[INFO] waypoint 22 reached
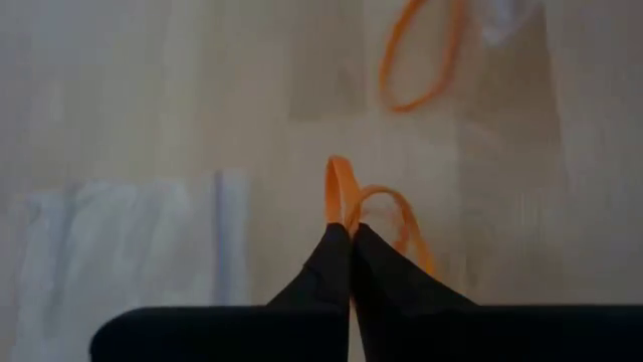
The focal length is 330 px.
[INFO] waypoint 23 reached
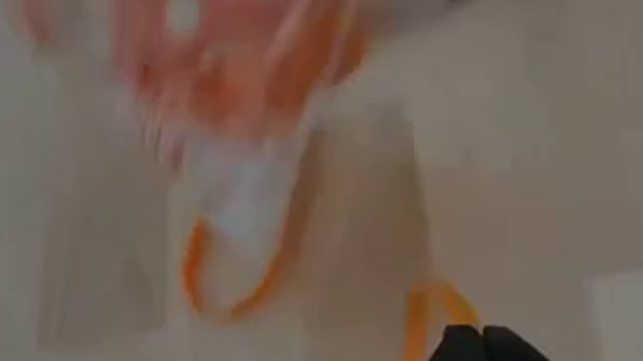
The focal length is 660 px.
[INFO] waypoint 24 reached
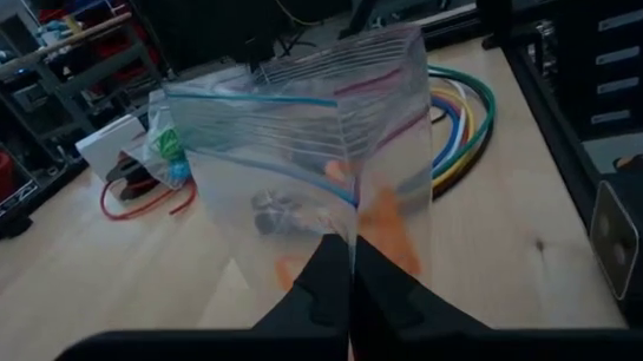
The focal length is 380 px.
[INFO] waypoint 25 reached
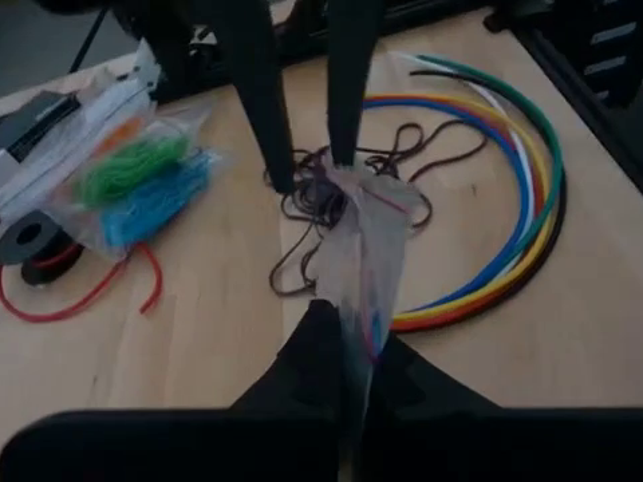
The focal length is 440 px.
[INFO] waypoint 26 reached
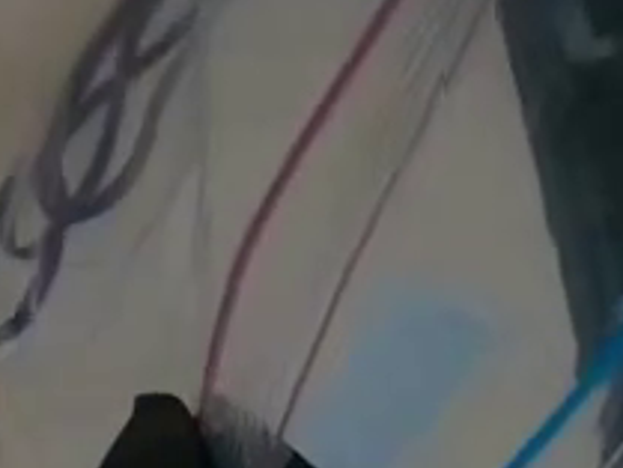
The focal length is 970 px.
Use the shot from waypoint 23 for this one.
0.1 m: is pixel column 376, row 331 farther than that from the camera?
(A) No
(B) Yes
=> (B)
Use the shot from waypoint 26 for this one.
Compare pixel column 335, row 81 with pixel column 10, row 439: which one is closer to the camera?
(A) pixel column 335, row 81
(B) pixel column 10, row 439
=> (B)
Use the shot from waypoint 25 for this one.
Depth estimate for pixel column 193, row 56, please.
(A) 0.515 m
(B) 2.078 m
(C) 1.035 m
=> (A)
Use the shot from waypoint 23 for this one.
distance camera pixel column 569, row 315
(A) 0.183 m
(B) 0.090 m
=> (A)
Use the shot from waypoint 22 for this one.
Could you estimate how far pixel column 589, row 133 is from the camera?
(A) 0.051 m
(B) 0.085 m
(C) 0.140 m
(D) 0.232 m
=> (C)
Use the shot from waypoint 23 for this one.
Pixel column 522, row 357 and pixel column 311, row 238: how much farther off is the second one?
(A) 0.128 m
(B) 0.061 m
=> (A)
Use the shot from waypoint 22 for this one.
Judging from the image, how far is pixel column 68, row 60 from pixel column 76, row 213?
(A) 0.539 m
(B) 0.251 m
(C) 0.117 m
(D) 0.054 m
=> (C)
